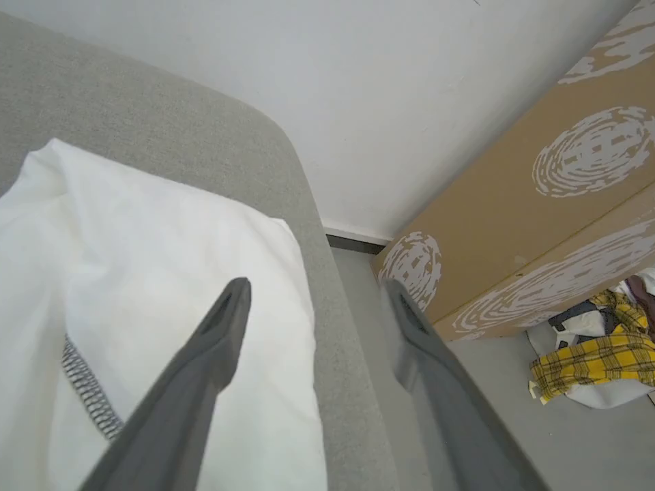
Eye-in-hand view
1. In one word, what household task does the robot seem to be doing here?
Laundry
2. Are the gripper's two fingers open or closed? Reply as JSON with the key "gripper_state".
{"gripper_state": "open"}
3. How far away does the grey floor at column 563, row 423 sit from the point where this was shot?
Around 34.4 in.
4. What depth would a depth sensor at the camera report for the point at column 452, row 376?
About 2.9 in from the camera.
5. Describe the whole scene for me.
Two dark gripper fingers point toward a white cloth lying on a grey surface with a rounded corner. To the right, a brown cardboard box with pale swirling patterns stands on a grey floor near a plain pale wall. A pile of fabric, including a yellow and black checked piece, lies at the right edge.
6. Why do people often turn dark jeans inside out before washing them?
To help reduce fading.
